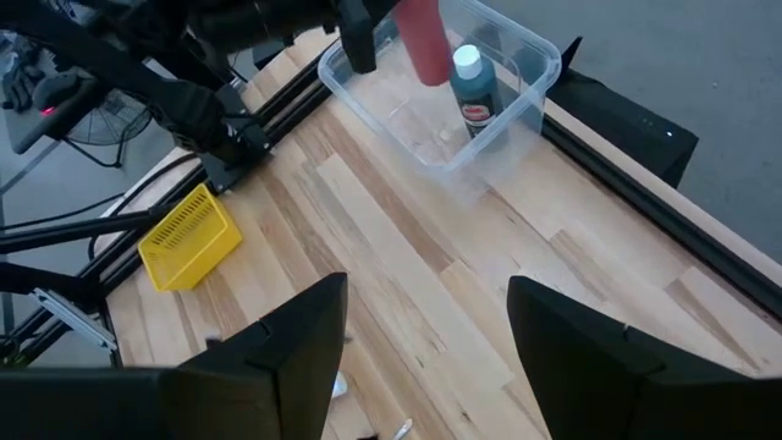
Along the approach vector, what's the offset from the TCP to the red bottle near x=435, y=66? 0.413 meters.
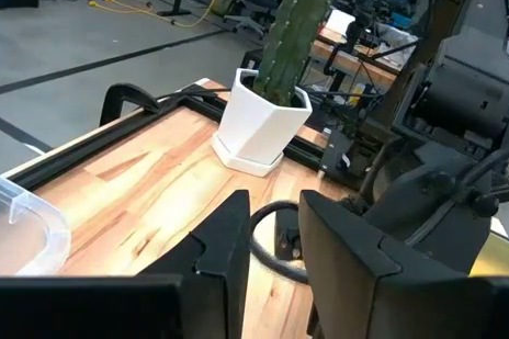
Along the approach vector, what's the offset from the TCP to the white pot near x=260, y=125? 0.430 meters.
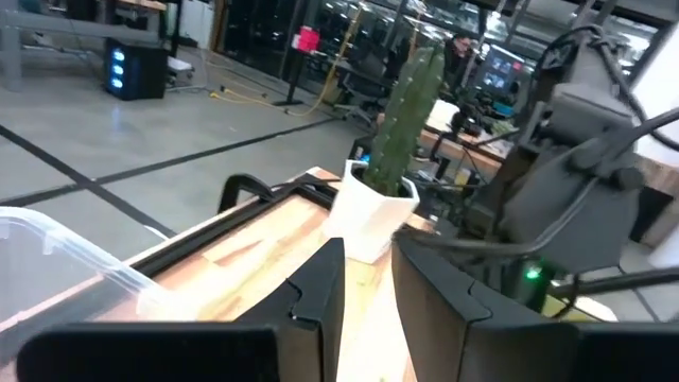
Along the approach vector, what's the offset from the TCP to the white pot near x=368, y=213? 0.418 meters.
